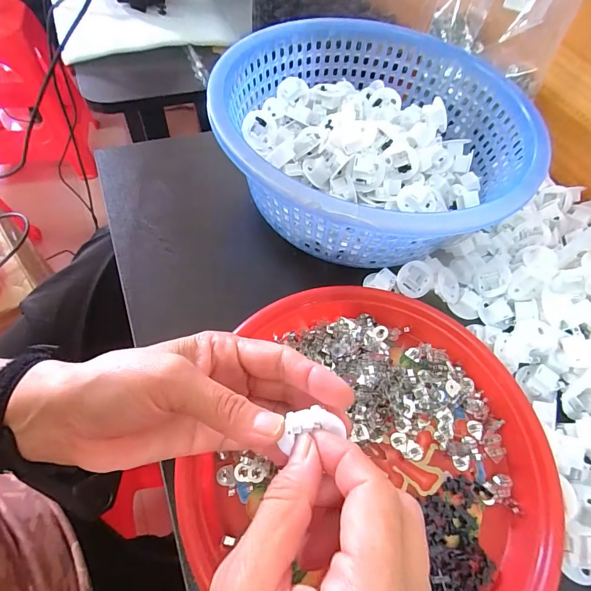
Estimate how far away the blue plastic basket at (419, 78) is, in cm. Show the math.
Edge pixels: (213, 134), (549, 134)
Real size ≈ 31.8 cm
Size in the image = 549 - 213 = 336 px
Focal length ≈ 360 px
Distance = focal length × real size / size in the image = 360 × 31.8 / 336 = 34.1 cm
